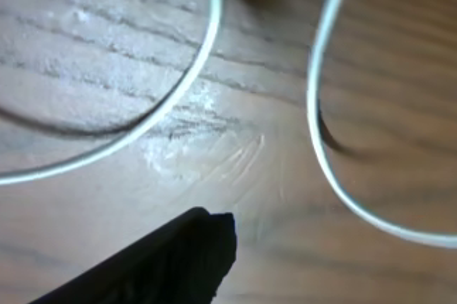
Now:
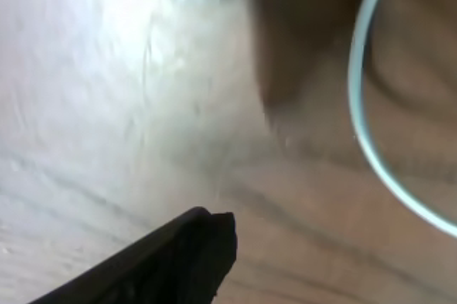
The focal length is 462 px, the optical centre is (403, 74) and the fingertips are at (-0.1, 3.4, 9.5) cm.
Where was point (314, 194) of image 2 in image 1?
[332, 237]
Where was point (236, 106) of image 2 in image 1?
[253, 193]
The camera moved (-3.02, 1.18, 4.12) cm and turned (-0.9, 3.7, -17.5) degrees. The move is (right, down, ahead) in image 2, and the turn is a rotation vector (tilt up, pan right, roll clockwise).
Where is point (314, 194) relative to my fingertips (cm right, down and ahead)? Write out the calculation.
Same point in image 1: (332, 237)
Lens distortion: small
Corrected for the turn = (332, 237) rotated by (0.9, -3.7, 17.5) degrees = (257, 198)
Shift in x = 257 - 314 = -57 px
Pixels from centre = 257 - 403 = -146 px
Depth = (focal length × move right - pixels from centre × move ahead) / shift = (462 × (-3.02) - (-146) × 4.12) / (-57) = (-1395.24 - (-601.52)) / (-57) = -793.72 / (-57) = 13.9 cm
Right of the camera = (x - centre x) × depth / focal length = (314 - 403) × 13.9 / 462 = -2.7 cm
Down from the camera = (y - centre y) × depth / focal length = (194 - 74) × 13.9 / 462 = 3.6 cm
Offset = (right, down, depth) - fingertips = (-2.7, 3.6, 13.9) - (-0.1, 3.4, 9.5) = (-2.6, 0.2, 4.4) cm
Between the fingers? no
